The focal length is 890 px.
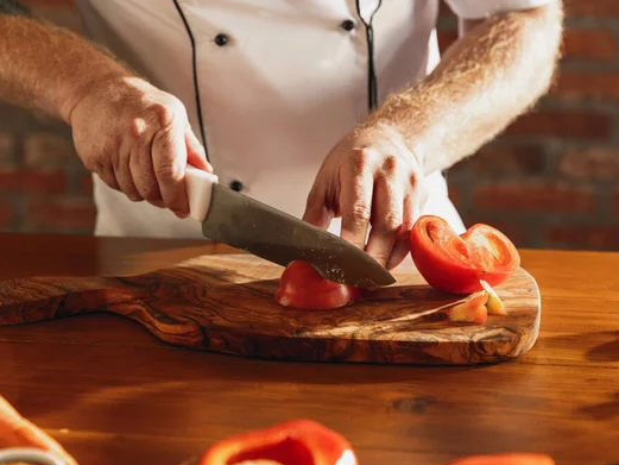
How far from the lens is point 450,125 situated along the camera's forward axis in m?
1.34

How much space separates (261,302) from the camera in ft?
3.44

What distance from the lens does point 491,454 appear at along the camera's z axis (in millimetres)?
746

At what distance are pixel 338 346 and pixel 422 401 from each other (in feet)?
0.40

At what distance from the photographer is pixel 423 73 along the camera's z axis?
5.12 ft

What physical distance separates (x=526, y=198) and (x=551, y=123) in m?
0.20

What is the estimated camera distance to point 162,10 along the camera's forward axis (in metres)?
1.39

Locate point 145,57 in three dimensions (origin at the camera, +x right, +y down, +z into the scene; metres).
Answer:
(-0.27, -0.29, 1.46)

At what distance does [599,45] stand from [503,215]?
1.62 ft

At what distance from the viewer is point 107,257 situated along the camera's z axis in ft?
4.32

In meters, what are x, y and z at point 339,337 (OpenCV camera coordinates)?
(0.03, 0.11, 0.93)

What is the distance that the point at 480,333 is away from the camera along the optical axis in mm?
944

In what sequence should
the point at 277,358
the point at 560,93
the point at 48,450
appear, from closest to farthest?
the point at 48,450
the point at 277,358
the point at 560,93

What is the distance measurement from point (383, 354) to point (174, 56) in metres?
0.71

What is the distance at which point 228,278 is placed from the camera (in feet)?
3.73

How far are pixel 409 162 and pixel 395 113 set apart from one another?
0.42ft

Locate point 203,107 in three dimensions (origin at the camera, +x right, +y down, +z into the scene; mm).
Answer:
(-172, -203, 1446)

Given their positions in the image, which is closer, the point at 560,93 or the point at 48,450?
the point at 48,450

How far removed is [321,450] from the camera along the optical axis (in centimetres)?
69

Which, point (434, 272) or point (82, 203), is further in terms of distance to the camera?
point (82, 203)

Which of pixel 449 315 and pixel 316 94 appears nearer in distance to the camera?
pixel 449 315

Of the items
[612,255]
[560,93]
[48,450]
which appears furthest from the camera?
[560,93]

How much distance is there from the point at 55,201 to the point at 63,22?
493 millimetres
